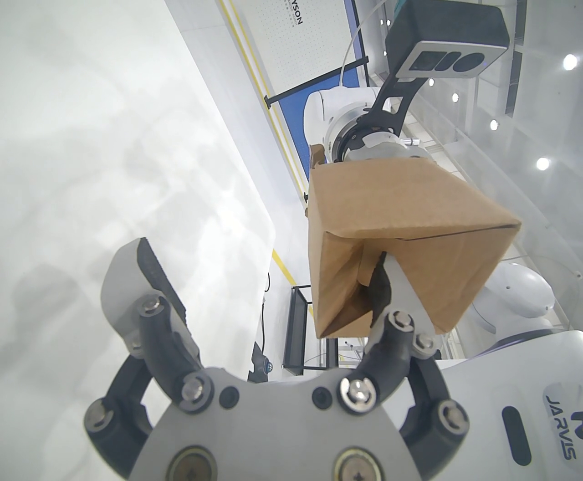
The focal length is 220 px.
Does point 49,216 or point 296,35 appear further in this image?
point 296,35

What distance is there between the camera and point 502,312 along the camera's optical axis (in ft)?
1.26

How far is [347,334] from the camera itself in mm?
131

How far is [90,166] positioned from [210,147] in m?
0.24

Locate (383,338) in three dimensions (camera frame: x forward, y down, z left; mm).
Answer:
(74, 33, -36)

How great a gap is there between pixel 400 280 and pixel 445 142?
6.75m

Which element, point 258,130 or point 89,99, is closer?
point 89,99

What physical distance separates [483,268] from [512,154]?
18.216 feet

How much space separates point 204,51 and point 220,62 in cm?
25.4

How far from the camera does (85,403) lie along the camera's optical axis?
169mm

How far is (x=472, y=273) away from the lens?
97mm

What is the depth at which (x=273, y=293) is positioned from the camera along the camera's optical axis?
6.691 feet

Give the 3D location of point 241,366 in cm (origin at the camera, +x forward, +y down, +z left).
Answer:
(39.7, 22.4, 6.8)

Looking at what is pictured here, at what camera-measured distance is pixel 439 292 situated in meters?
0.11

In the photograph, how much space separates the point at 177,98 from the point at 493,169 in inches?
227.26

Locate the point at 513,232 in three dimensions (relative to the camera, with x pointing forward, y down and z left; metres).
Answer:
(0.081, -0.005, -0.094)

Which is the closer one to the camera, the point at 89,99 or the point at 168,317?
the point at 168,317

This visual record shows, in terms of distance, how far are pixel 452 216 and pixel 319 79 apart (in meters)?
2.99

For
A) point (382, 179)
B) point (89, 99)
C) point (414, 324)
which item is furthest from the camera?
point (89, 99)

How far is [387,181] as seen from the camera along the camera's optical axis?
11.3 centimetres

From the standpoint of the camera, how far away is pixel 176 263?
29.5 cm

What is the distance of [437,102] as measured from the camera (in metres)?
4.96

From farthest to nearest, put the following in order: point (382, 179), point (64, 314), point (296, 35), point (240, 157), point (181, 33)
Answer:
point (296, 35), point (181, 33), point (240, 157), point (64, 314), point (382, 179)
